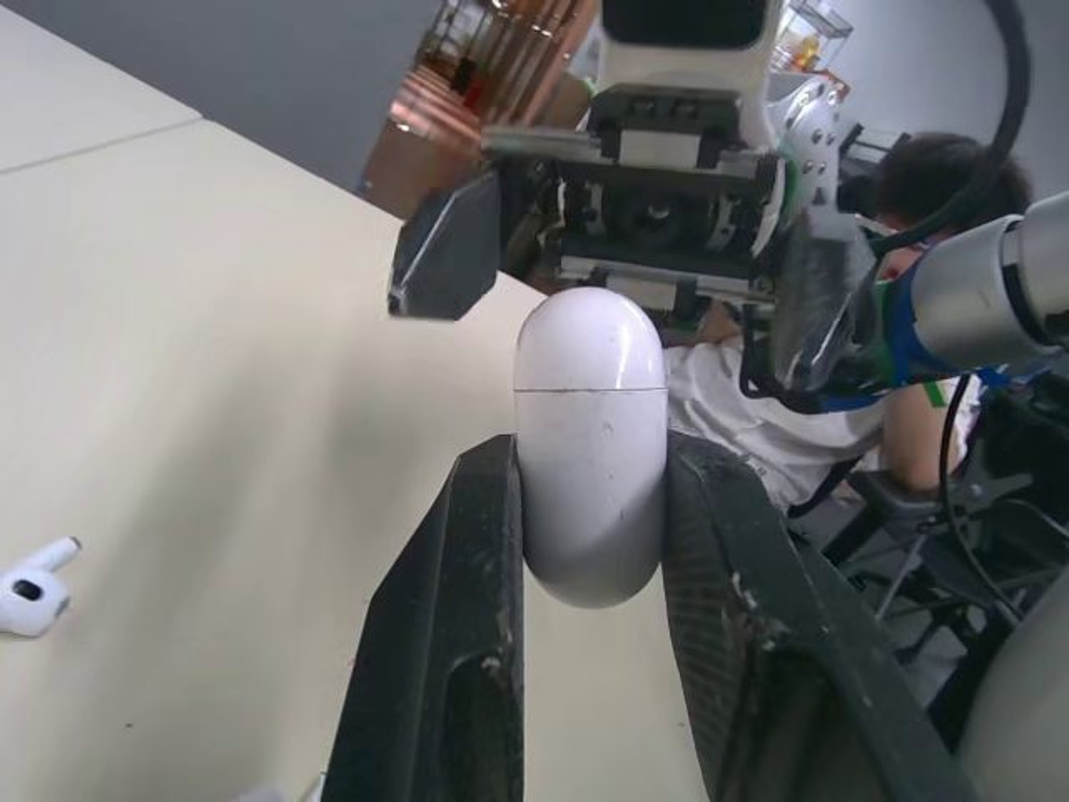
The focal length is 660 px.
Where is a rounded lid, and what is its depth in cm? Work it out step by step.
Position in the image: (588, 338)
Endpoints: (520, 339), (658, 339)
Span in pixels = 658 - 520 = 138 px
Real span ≈ 1.9 cm
Depth = focal length × real span / span in pixels = 660 × 1.9 / 138 = 9.1 cm
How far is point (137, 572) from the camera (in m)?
0.193
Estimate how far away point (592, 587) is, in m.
0.083
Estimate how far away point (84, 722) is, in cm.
15.6
